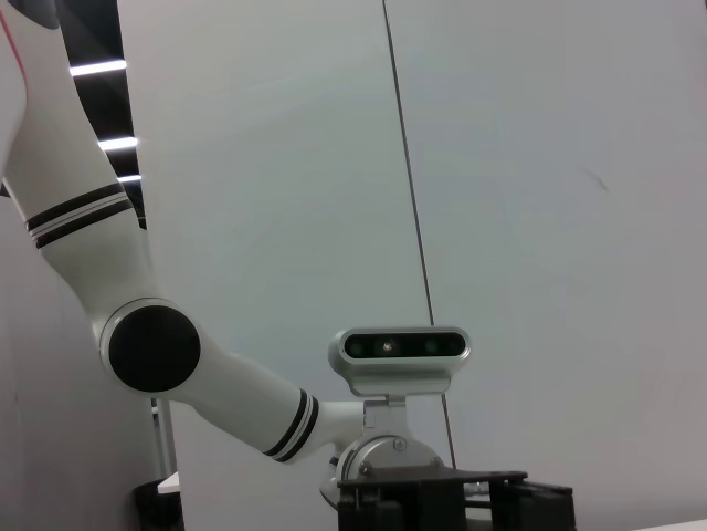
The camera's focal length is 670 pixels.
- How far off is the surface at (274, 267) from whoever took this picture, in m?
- ~0.887 m
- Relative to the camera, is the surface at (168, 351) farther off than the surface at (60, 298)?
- No
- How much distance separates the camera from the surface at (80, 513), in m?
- ~2.010 m
